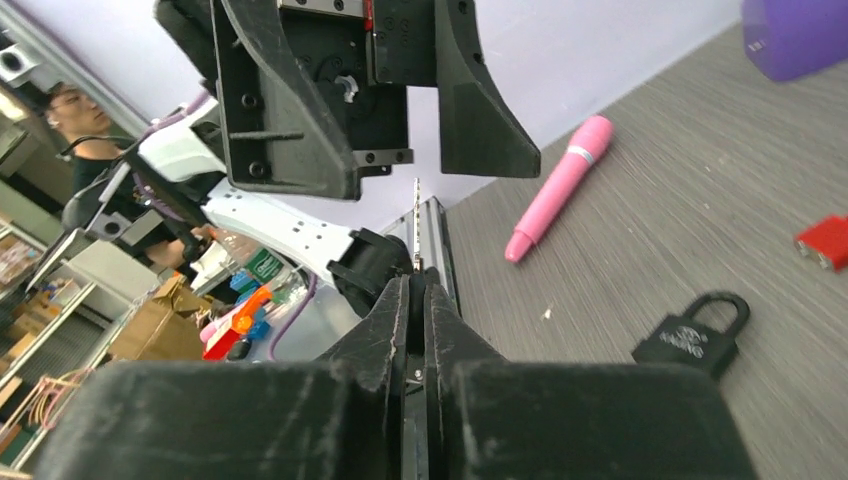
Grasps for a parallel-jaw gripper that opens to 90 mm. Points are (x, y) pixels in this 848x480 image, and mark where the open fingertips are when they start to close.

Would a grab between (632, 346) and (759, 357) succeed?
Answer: Yes

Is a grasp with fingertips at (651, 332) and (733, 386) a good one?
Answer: Yes

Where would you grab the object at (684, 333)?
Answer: [[657, 320], [760, 358]]

